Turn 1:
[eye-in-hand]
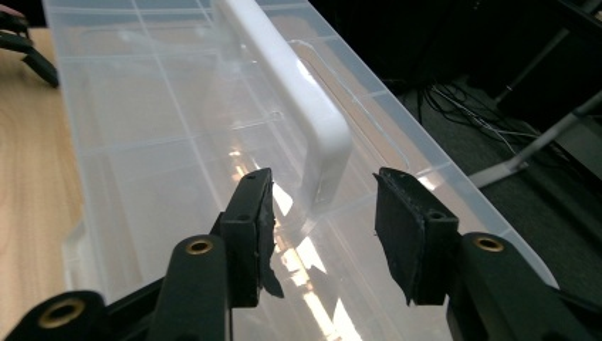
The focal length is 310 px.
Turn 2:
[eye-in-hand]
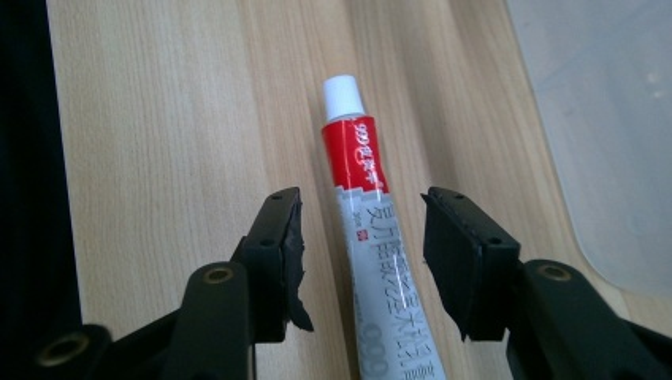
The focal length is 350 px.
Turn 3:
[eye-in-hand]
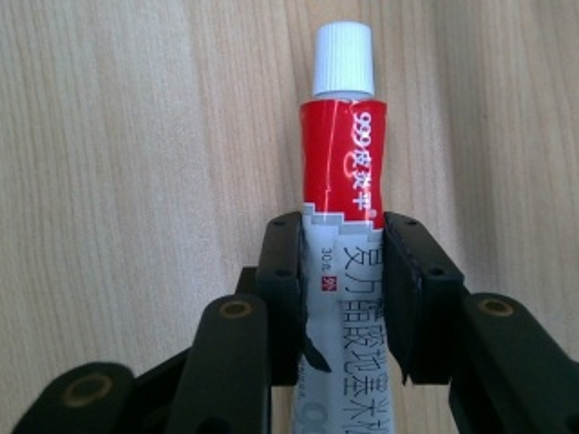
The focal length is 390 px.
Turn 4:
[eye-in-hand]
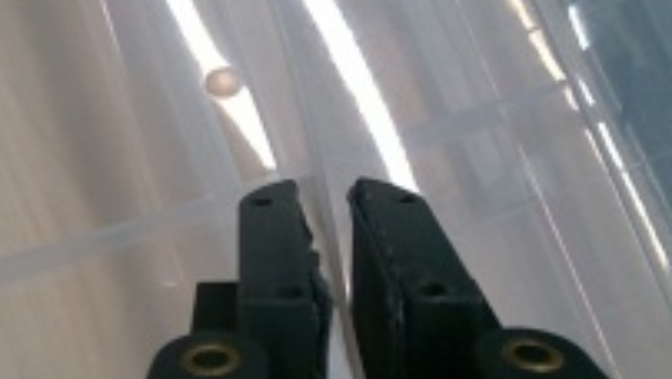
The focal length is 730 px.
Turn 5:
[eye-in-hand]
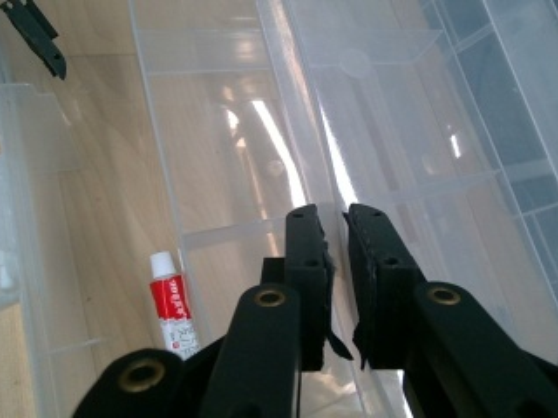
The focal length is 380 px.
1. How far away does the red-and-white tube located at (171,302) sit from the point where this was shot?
24.6 centimeters
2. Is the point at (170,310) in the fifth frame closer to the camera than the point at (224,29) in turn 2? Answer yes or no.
no
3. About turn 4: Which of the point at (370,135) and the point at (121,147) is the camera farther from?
the point at (370,135)
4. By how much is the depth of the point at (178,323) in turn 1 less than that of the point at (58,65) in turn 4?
23.1 centimeters
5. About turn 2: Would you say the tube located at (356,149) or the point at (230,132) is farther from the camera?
the point at (230,132)
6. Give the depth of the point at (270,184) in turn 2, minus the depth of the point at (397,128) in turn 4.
-18.4 centimeters
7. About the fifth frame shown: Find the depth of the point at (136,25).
31.9 centimeters
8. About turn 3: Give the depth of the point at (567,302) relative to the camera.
10.7 centimeters
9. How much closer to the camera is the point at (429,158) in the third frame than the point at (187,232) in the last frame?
17.7 centimeters
